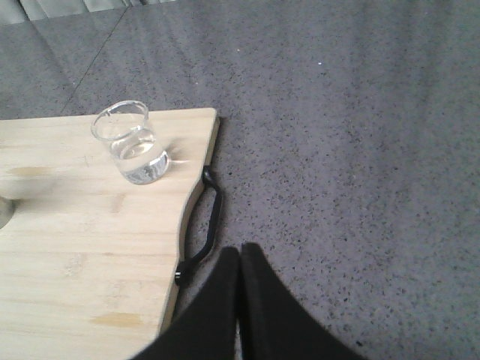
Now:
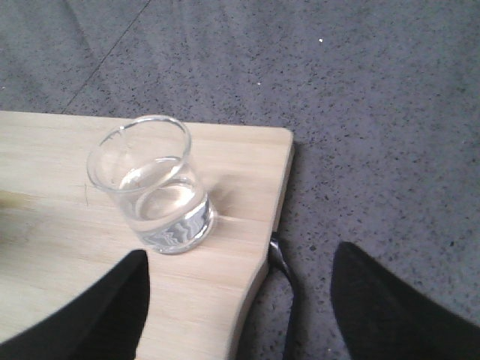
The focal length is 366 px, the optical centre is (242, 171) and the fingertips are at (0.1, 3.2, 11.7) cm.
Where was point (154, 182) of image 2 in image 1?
[131, 139]
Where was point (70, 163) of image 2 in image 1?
[72, 145]
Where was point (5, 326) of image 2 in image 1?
[47, 233]
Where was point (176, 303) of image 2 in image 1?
[149, 206]
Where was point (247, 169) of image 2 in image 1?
[188, 133]
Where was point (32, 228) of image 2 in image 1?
[54, 184]
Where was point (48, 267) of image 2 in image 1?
[69, 202]
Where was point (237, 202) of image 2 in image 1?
[182, 152]
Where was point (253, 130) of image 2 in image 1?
[192, 111]
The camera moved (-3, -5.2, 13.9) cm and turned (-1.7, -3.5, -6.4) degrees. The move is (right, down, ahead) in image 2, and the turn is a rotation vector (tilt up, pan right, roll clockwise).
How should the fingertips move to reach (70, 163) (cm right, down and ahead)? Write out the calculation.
Same point in image 1: (72, 145)
Lens distortion: small
Corrected for the turn = (72, 145) rotated by (1.7, 3.5, 6.4) degrees = (102, 118)
Shift in y = 118 − 163 = -45 px
Pixels from centre = 118 − 171 = -53 px
Depth = (focal length × move down − pixels from centre × move ahead) / shift = (366 × (-5.2) − (-53) × 13.9) / (-45) = (-1903.2 − (-736.7)) / (-45) = -1166.5 / (-45) = 25.9 cm
Right of the camera = (x − centre x) × depth / focal length = (70 − 242) × 25.9 / 366 = -12.2 cm
Down from the camera = (y − centre y) × depth / focal length = (163 − 171) × 25.9 / 366 = -0.6 cm
Offset = (right, down, depth) − fingertips = (-12.2, -0.6, 25.9) − (0.1, 3.2, 11.7) = (-12.3, -3.8, 14.2) cm
Between the fingers? no
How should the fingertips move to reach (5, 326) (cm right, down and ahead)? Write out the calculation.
Same point in image 1: (47, 233)
Lens distortion: small
Corrected for the turn = (47, 233) rotated by (1.7, 3.5, 6.4) degrees = (71, 200)
Shift in y = 200 − 326 = -126 px
Pixels from centre = 200 − 171 = 29 px
Depth = (focal length × move down − pixels from centre × move ahead) / shift = (366 × (-5.2) − 29 × 13.9) / (-126) = (-1903.2 − 403.1) / (-126) = -2306.3 / (-126) = 18.3 cm
Right of the camera = (x − centre x) × depth / focal length = (5 − 242) × 18.3 / 366 = -11.9 cm
Down from the camera = (y − centre y) × depth / focal length = (326 − 171) × 18.3 / 366 = 7.8 cm
Offset = (right, down, depth) − fingertips = (-11.9, 7.8, 18.3) − (0.1, 3.2, 11.7) = (-12.0, 4.6, 6.6) cm
Between the fingers? no
